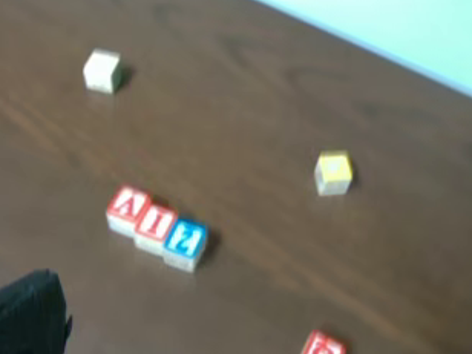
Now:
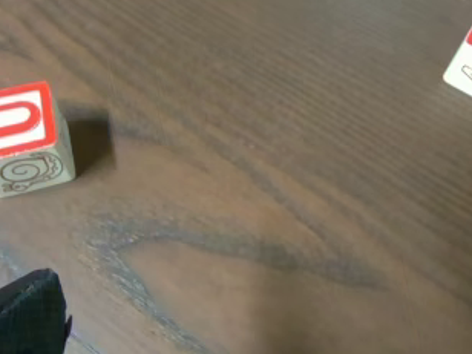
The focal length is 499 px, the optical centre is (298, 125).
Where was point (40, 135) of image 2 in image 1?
out of view
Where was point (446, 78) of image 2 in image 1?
out of view
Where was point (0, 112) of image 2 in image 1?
out of view
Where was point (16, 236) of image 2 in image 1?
out of view
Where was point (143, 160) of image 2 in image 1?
out of view
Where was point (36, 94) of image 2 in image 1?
out of view
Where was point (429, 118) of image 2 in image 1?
out of view
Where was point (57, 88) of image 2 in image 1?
out of view
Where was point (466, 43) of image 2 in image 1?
out of view
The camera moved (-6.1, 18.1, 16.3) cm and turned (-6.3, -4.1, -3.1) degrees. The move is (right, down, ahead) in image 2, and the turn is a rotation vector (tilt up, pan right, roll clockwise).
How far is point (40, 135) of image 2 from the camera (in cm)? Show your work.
Same point in image 1: out of view, so can't triangulate
Estimated depth ≈ 18.2 cm
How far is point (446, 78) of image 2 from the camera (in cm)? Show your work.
Same point in image 1: out of view, so can't triangulate
Estimated depth ≈ 25.8 cm
